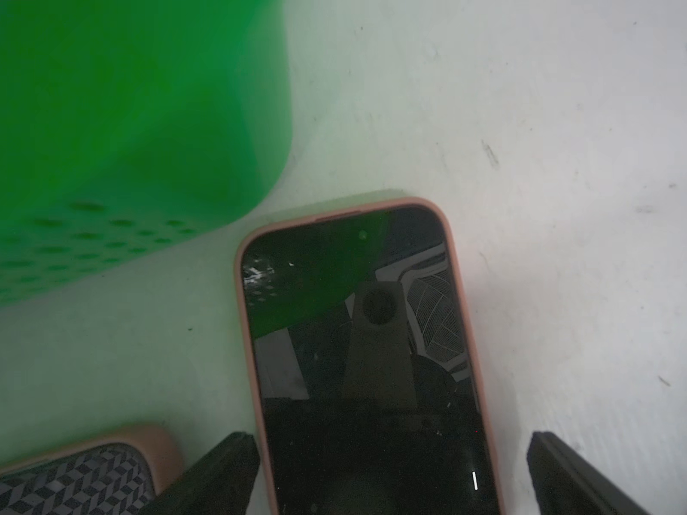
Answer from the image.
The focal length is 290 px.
Depth estimate for the phone at (x=362, y=357), please. Around 97 mm.
distance from camera to the spot at (x=496, y=455)? Around 92 mm.
Estimate the camera's range to the spot at (x=184, y=410). Around 102 mm.
distance camera the spot at (x=677, y=308) Around 104 mm.
